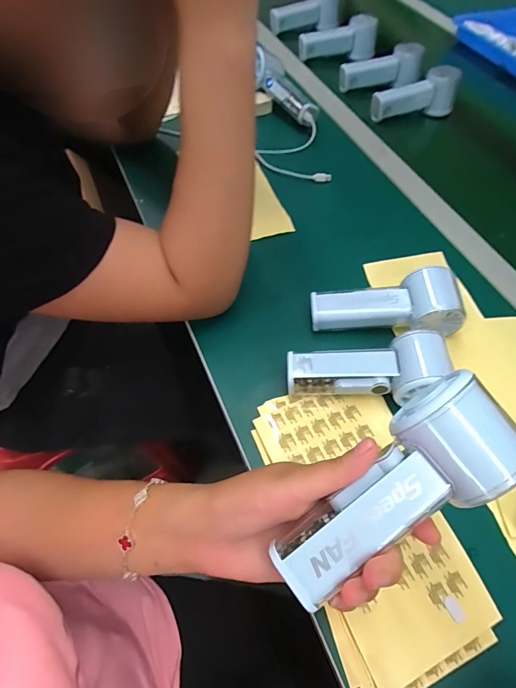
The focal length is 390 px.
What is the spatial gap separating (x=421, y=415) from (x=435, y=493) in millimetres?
42

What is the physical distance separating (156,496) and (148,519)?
0.046ft

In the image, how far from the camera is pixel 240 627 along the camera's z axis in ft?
1.429

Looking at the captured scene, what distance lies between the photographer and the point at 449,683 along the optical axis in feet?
0.825

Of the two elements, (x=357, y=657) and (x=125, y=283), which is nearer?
(x=357, y=657)

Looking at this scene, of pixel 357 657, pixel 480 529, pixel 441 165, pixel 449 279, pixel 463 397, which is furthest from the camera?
pixel 441 165

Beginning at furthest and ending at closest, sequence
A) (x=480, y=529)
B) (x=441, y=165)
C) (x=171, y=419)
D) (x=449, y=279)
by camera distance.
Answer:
1. (x=441, y=165)
2. (x=171, y=419)
3. (x=449, y=279)
4. (x=480, y=529)

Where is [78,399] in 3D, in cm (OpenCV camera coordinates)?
(-24.8, 8.0, 55.6)

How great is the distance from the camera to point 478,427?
19.4 cm

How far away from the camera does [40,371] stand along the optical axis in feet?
1.745

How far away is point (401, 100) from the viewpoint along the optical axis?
0.635 metres

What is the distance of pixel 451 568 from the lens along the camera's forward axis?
283mm

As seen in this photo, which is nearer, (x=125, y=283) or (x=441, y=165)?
(x=125, y=283)

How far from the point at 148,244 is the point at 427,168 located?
64.4cm

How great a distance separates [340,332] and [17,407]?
0.437 m

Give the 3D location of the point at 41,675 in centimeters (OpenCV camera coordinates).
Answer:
(-11.1, 17.1, 20.2)

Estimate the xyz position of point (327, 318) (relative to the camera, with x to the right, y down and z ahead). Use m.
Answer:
(0.072, -0.026, 0.397)

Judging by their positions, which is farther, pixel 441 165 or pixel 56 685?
pixel 441 165

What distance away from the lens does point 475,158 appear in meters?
0.746

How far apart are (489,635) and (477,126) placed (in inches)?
30.13

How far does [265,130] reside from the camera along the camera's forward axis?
2.064ft

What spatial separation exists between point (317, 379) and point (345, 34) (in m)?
0.730

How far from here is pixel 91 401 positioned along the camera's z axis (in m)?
0.562
